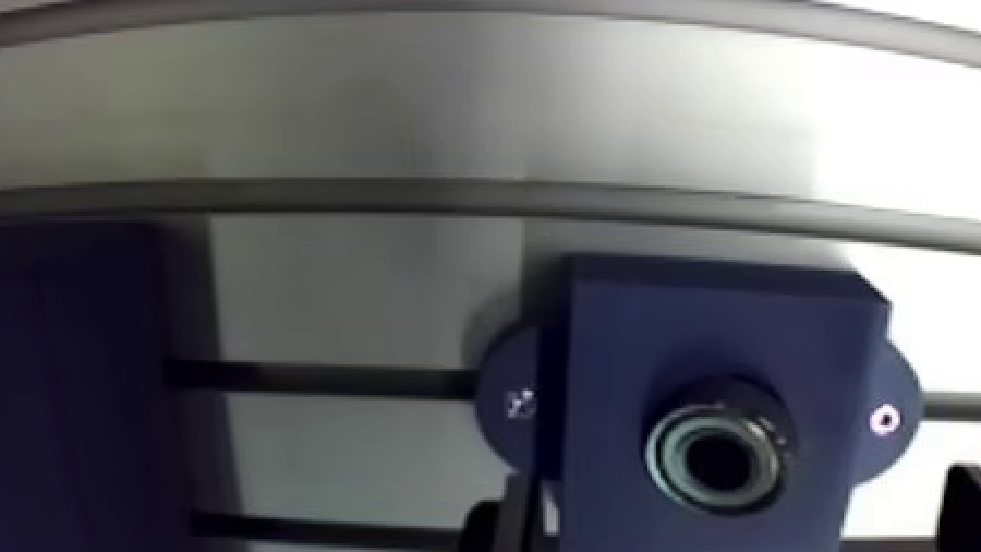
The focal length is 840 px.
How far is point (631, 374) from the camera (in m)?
0.191
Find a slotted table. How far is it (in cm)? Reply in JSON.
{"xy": [768, 112], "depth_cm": 18.9}
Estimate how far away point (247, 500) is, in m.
0.230
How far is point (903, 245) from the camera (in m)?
0.208
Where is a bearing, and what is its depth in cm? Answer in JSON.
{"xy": [720, 452], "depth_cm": 19.6}
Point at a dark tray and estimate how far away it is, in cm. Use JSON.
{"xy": [29, 415], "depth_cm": 20.8}
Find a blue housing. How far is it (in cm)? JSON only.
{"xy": [618, 350], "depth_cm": 18.9}
